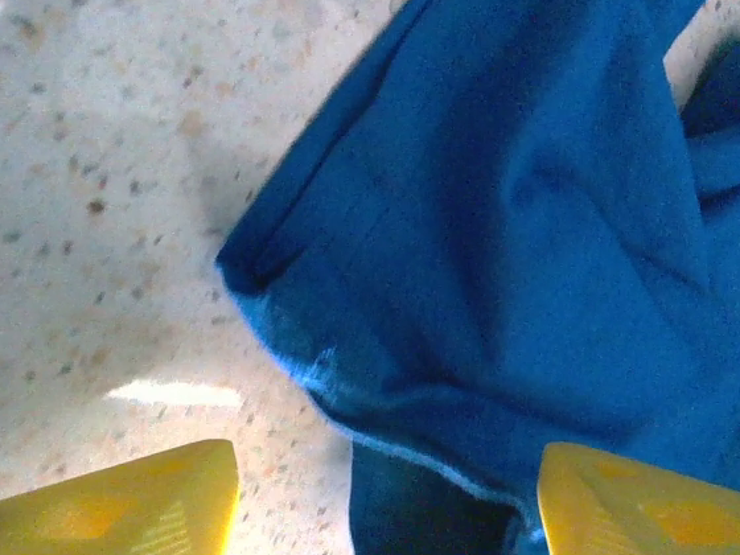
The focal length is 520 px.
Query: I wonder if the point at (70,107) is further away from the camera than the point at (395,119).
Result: nope
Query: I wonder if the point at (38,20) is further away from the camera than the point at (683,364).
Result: nope
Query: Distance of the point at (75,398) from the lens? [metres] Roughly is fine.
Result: The depth is 0.10 m.
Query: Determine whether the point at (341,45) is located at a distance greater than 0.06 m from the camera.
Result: yep
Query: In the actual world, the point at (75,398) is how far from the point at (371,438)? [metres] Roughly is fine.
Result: The distance is about 0.06 m.
